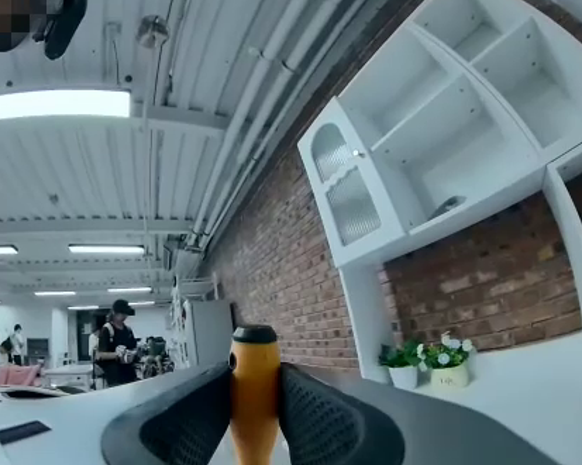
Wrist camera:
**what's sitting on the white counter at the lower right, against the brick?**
two potted plants

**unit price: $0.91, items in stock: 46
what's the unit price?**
$0.91

**What's the z-distance of the point at (255, 400) from the camera?**
approximately 8 centimetres

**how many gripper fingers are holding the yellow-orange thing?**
two

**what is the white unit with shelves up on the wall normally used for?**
it's used for storing things like dishes or kitchen supplies.

